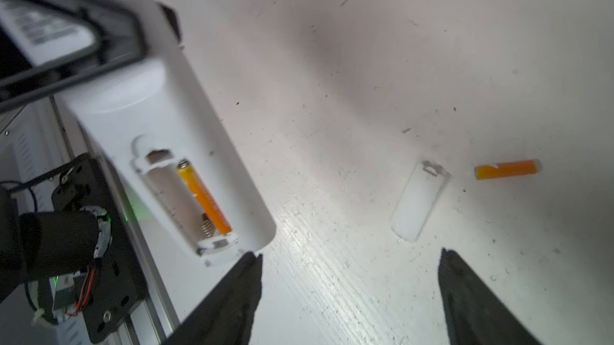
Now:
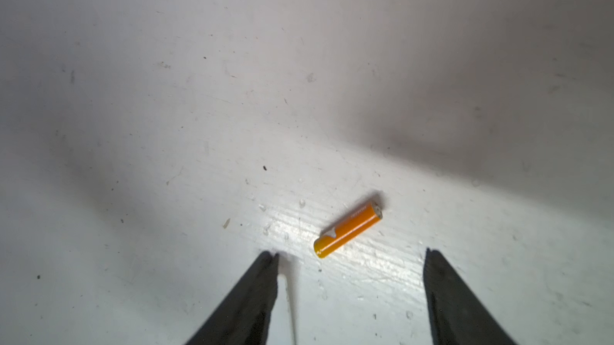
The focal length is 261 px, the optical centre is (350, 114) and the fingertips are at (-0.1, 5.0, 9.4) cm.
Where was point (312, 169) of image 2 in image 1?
[490, 124]
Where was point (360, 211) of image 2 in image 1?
[522, 163]
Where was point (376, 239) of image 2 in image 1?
[519, 188]
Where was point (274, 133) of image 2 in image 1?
[473, 92]
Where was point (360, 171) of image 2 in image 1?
[526, 140]
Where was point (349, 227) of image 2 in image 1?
[508, 169]
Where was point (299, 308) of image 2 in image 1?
[434, 210]
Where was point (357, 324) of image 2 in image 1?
[476, 240]
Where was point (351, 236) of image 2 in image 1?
[507, 175]
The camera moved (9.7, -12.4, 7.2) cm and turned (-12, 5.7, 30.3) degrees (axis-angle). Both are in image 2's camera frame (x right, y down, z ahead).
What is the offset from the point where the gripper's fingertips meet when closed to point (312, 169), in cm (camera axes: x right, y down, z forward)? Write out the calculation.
In image 1: (490, 124)
Lens distortion: small
Corrected for the turn = (490, 124) rotated by (12, -5.7, -30.3) degrees = (436, 6)
Shift in y = 6 - 169 = -163 px
Pixels from centre = 6 - 114 = -108 px
Depth = (focal length * move down - pixels from centre * move ahead) / shift = (261 * (-12.4) - (-108) * 7.2) / (-163) = (-3236.4 - (-777.6)) / (-163) = -2458.8 / (-163) = 15.1 cm
Right of the camera: about -2.2 cm
Down from the camera: about 3.0 cm
Offset = (right, down, depth) - fingertips = (-2.2, 3.0, 15.1) - (-0.1, 5.0, 9.4) = (-2.1, -2.0, 5.7) cm
Between the fingers? no
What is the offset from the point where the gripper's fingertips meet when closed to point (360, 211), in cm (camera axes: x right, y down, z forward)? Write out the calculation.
In image 1: (522, 163)
Lens distortion: small
Corrected for the turn = (522, 163) rotated by (12, -5.7, -30.3) degrees = (478, 26)
Shift in y = 26 - 211 = -185 px
Pixels from centre = 26 - 114 = -88 px
Depth = (focal length * move down - pixels from centre * move ahead) / shift = (261 * (-12.4) - (-88) * 7.2) / (-185) = (-3236.4 - (-633.6)) / (-185) = -2602.8 / (-185) = 14.1 cm
Right of the camera: about 0.5 cm
Down from the camera: about 4.9 cm
Offset = (right, down, depth) - fingertips = (0.5, 4.9, 14.1) - (-0.1, 5.0, 9.4) = (0.6, -0.1, 4.7) cm
Between the fingers? no
